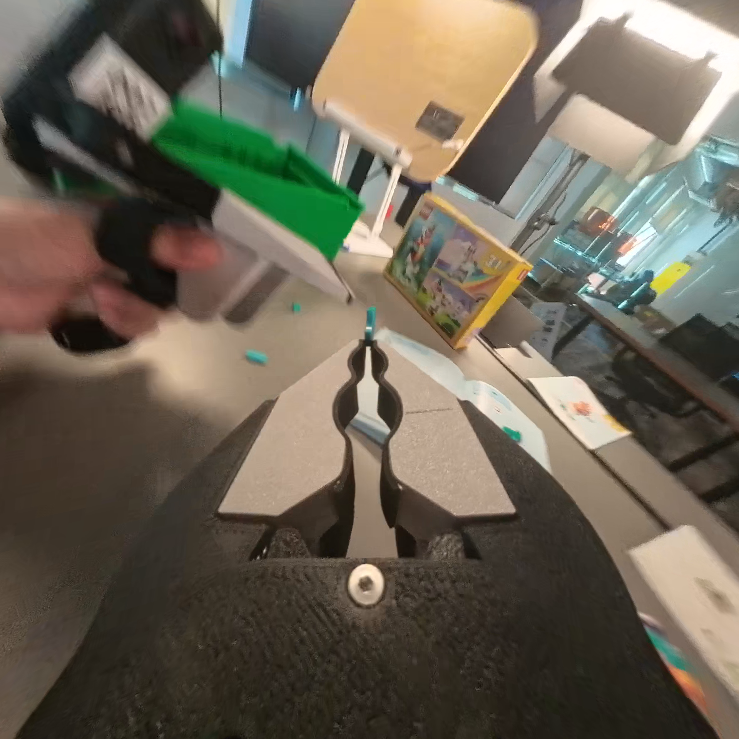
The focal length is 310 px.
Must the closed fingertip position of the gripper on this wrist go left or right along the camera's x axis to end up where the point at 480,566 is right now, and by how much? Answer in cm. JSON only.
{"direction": "right", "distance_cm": 1.9}

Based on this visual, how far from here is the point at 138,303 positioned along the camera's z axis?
0.512 ft

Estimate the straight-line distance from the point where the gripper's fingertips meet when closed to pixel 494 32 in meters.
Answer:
0.563

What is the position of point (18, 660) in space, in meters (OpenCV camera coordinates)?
(-0.125, 0.104, 0.111)

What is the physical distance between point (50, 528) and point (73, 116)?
170mm

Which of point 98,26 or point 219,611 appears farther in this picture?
point 98,26

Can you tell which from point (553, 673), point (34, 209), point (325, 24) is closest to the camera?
point (553, 673)

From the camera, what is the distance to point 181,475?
6.96 inches

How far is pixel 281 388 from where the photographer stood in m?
0.256

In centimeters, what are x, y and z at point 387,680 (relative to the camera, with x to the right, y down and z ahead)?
(0.2, 4.1, 4.1)

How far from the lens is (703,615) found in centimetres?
28.7

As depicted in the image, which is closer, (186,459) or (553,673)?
(553,673)

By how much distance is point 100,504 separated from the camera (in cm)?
15.1

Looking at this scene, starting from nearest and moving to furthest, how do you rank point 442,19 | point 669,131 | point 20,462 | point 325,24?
point 20,462, point 669,131, point 442,19, point 325,24

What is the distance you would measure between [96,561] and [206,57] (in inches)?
10.10

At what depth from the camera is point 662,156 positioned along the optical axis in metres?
0.486

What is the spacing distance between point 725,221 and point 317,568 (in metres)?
6.629

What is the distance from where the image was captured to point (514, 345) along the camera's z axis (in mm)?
580

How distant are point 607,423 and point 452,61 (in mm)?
613

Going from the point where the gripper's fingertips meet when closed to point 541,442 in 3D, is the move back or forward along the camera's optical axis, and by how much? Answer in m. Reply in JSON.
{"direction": "forward", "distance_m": 0.224}

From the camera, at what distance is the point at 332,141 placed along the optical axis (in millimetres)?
2585

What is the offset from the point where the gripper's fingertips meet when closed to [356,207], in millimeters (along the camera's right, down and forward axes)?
(-18, -205, 264)

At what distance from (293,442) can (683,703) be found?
7.8 centimetres

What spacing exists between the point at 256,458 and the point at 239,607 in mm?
34

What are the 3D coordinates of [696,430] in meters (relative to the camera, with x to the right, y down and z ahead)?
(3.873, 0.718, 3.672)

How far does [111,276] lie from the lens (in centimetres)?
15.0

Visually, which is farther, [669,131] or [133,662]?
[669,131]
